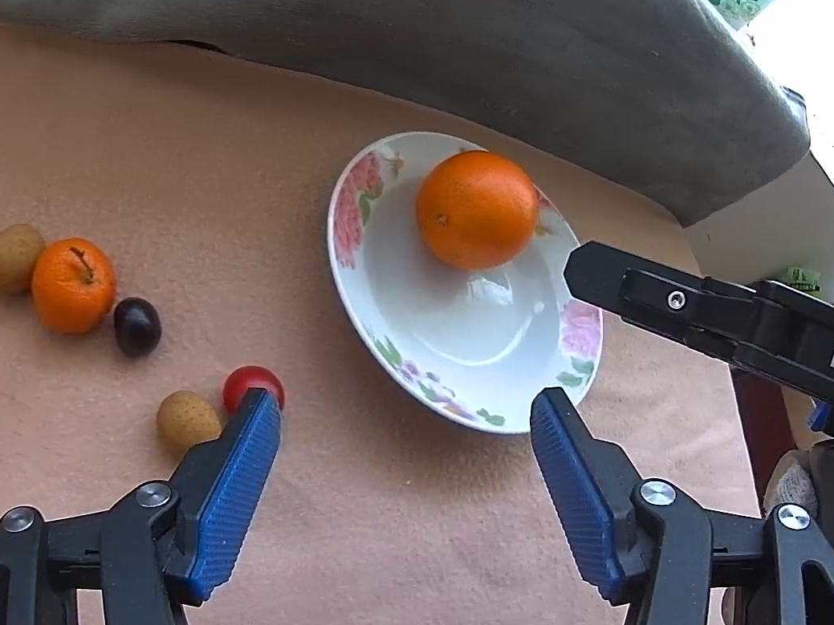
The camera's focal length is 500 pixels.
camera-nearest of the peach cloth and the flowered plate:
The peach cloth.
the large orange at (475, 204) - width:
6.4 centimetres.
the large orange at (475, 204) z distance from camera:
23.9 centimetres.
